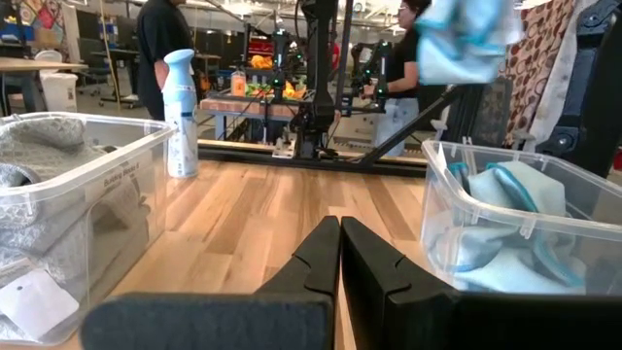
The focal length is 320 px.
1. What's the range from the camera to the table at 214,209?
The table at 214,209 sits about 51.7 cm away.
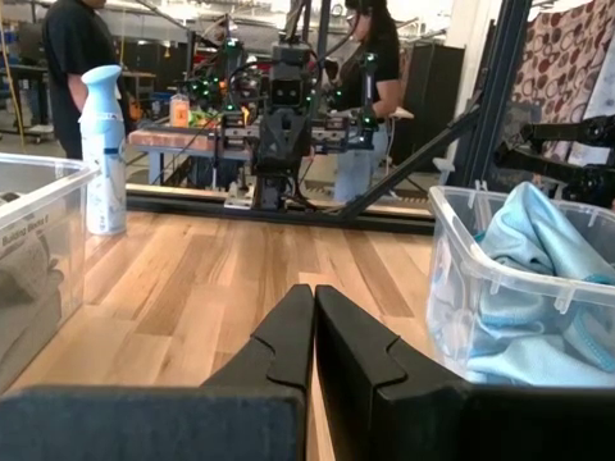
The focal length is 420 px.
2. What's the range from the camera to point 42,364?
Point 42,364 sits about 33.2 cm away.
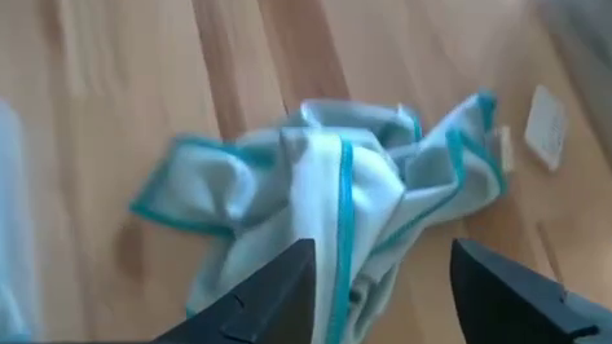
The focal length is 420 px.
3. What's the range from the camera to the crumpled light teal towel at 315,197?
The crumpled light teal towel at 315,197 sits about 18.2 cm away.
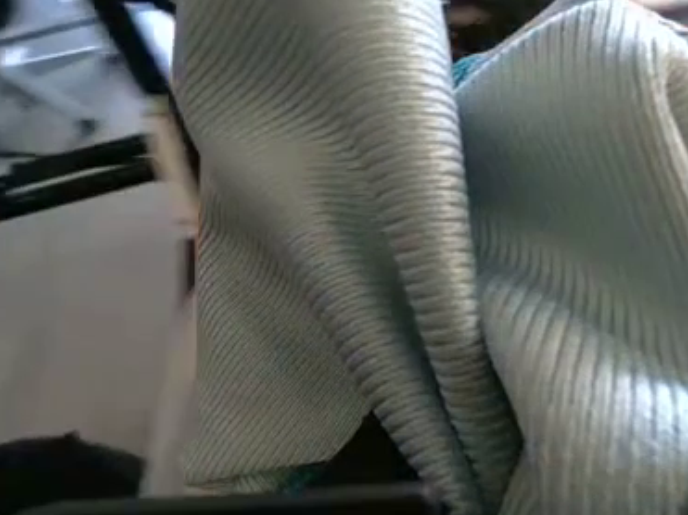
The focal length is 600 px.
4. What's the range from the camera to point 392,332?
Point 392,332 sits about 7.8 cm away.
